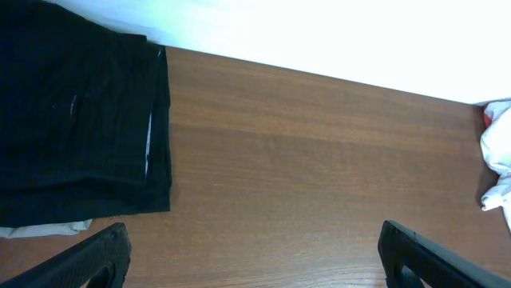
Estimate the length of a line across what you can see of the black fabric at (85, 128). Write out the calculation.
Physical size ≈ 29.5 cm
Endpoints: (85, 20), (85, 218)
Apparent size = 218 − 20 = 198 px
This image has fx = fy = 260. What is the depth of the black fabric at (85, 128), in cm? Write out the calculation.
Distance from the camera = focal length × physical size ÷ apparent size = 260 × 29.5 ÷ 198 = 38.7 cm
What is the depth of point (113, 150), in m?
0.362
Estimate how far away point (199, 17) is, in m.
0.415
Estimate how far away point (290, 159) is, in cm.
48.6
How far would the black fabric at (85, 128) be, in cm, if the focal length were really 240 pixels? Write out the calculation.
Distance from the camera = focal length × physical size ÷ apparent size = 240 × 29.5 ÷ 198 = 35.8 cm
